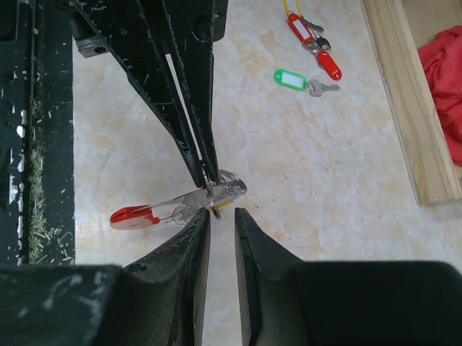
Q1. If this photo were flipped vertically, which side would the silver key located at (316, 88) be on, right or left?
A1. right

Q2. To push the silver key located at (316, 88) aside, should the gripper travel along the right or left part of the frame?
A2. right

